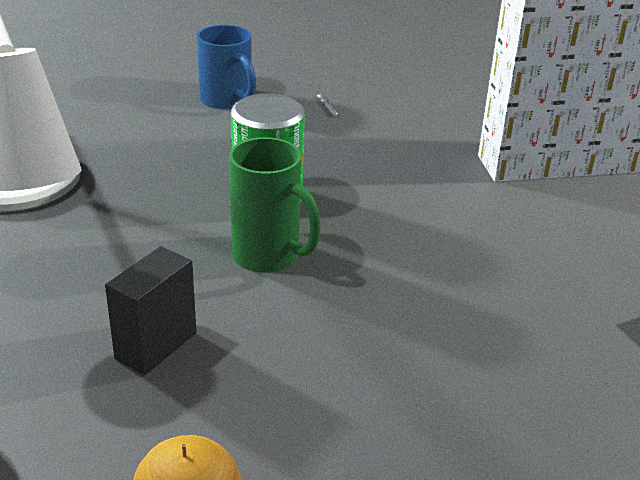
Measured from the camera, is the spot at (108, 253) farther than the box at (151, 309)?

yep

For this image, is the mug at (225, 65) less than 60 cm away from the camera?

nope

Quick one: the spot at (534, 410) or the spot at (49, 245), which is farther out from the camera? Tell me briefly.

The farther one is the spot at (49, 245).

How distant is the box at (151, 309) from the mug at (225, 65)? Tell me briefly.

Approximately 47.1 cm.

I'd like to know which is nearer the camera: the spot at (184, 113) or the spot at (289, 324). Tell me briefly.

The spot at (289, 324) sits closer.

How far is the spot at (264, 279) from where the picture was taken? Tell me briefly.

Approximately 86.7 cm.

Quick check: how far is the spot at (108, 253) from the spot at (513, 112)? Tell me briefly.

Approximately 44.9 cm.

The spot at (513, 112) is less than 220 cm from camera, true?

yep

